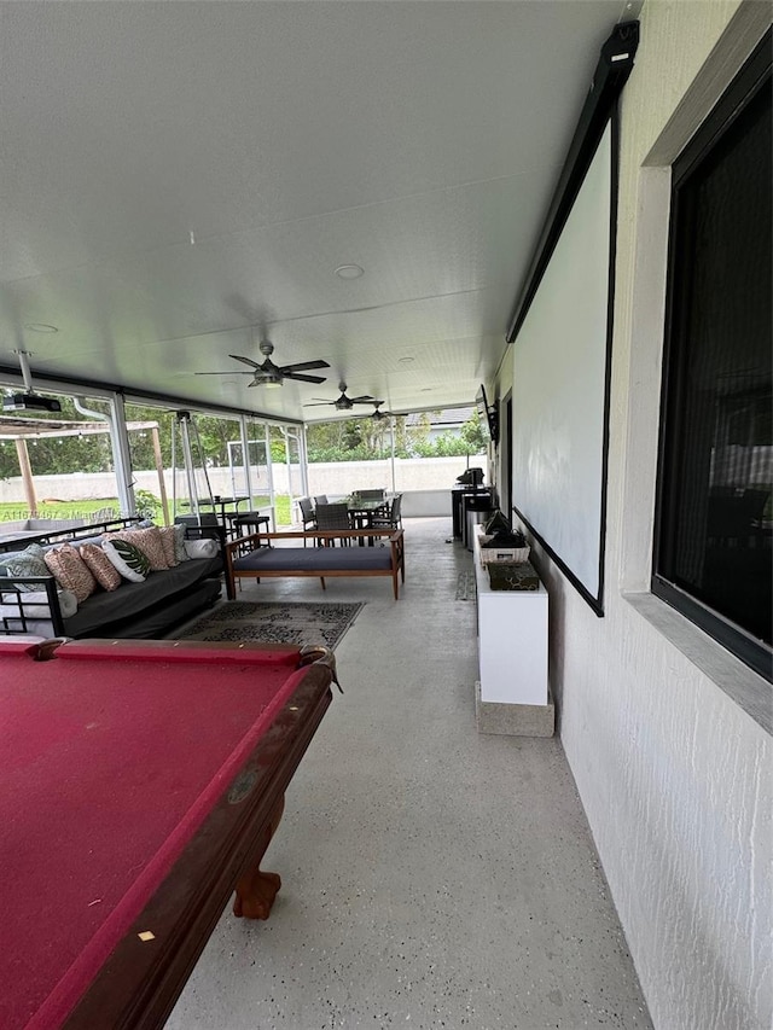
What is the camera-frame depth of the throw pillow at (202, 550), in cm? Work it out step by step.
Edge pixels: (185, 550), (219, 547)
True size parallel to the image plane ≈ 38.6 cm
Apparent size = √((219 − 185)² + (550 − 547)²) = 34 px
Focal length ≈ 410 px
Distance from the camera = focal length × true size ÷ apparent size = 410 × 38.6 ÷ 34 = 465.5 cm
